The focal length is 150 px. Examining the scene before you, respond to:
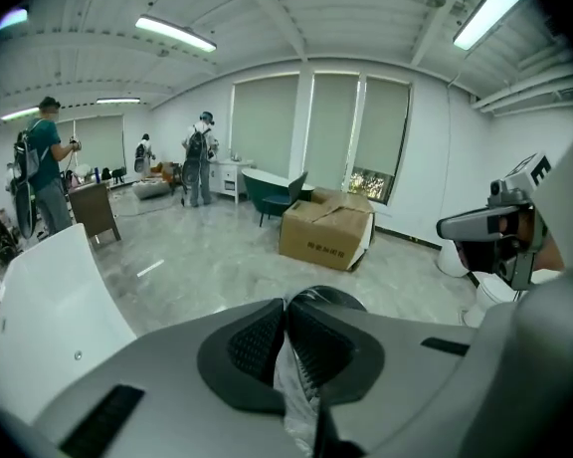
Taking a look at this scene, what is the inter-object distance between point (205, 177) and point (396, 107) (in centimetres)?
360.6

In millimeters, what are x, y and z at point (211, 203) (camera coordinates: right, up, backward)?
(-1490, 506, -2766)

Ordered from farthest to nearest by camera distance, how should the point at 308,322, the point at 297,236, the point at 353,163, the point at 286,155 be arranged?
1. the point at 286,155
2. the point at 353,163
3. the point at 297,236
4. the point at 308,322

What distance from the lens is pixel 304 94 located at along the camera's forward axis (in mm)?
2166

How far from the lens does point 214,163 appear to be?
104.61 inches

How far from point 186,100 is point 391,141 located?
488.7 cm

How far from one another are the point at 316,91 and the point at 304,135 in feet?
2.904

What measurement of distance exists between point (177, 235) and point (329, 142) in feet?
9.352

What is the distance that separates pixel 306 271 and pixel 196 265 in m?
1.079

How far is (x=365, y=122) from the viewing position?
2092mm

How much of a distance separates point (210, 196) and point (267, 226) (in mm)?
1480

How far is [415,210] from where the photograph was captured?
7.209 feet

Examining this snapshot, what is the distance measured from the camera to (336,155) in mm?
2519

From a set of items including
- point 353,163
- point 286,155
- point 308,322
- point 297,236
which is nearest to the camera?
point 308,322

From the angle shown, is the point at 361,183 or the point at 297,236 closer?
the point at 297,236

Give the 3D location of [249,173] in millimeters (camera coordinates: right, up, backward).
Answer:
(-635, 949, -2438)

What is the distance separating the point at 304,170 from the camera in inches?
111.76

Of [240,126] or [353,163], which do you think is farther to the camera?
[240,126]

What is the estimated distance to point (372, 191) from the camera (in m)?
2.550

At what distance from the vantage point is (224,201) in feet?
9.580

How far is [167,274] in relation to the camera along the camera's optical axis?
112.0 cm

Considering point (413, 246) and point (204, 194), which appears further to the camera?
point (204, 194)

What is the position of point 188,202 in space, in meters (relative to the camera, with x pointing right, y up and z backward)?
(-1.976, 0.534, -2.680)
